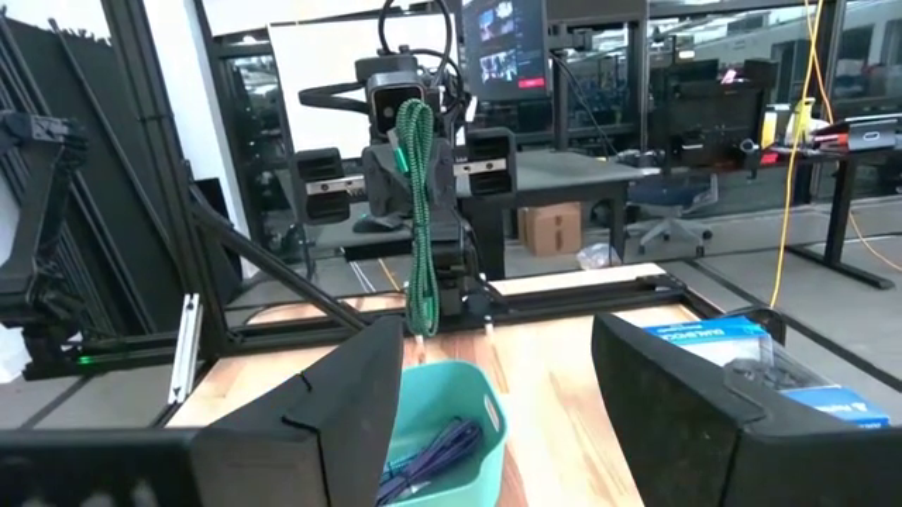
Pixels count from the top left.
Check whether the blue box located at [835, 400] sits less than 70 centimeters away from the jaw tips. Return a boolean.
True
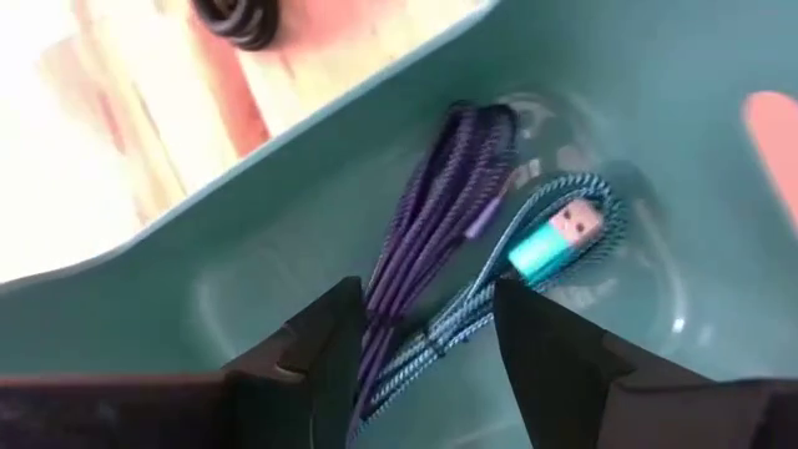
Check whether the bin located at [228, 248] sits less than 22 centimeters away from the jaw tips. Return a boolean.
True
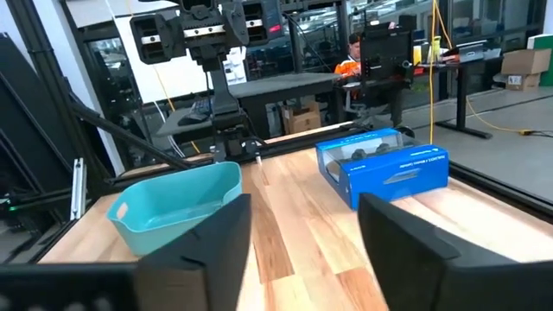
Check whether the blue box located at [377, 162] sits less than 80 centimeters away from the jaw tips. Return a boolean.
True
